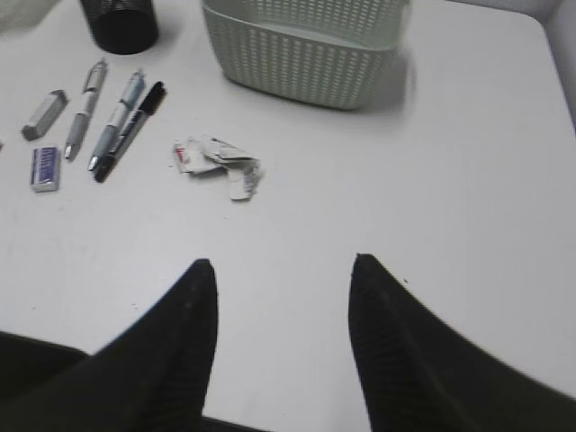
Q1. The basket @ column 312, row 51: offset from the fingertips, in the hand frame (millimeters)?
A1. Right by 32 mm, up by 27 mm, forward by 340 mm

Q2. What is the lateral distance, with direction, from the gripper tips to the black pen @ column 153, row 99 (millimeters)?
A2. Left by 132 mm

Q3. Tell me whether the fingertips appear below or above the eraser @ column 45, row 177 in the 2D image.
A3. Below

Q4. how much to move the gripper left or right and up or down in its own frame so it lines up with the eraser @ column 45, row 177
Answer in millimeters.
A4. Left by 209 mm, down by 73 mm

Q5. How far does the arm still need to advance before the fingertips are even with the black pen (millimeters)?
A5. 374 mm

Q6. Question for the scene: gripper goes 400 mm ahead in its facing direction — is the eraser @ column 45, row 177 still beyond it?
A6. No

